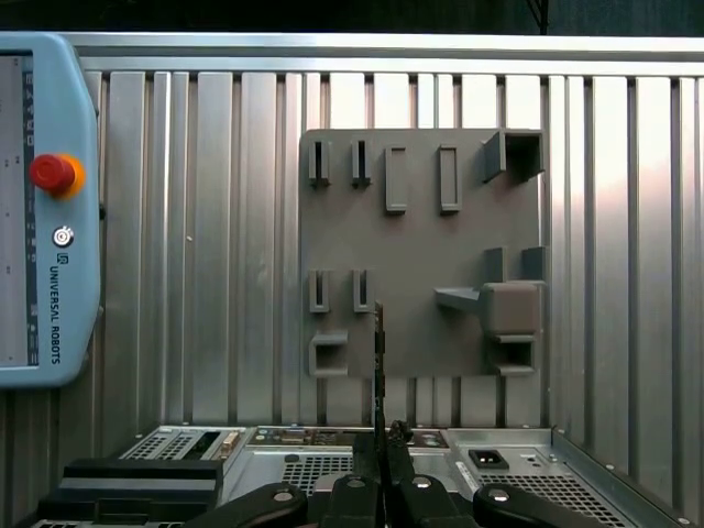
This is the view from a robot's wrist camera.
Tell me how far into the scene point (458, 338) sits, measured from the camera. Seen from the camera, point (458, 338) lies at a depth of 380 millimeters.
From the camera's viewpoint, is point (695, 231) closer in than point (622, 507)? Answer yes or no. No
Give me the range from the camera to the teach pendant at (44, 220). The camera is separated from the teach pendant at (44, 220) by 352 millimeters.
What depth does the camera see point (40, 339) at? Seen from the camera, point (40, 339) lies at a depth of 351 millimeters.
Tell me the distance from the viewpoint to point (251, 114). Point (251, 114) sits 389 millimeters from the camera.
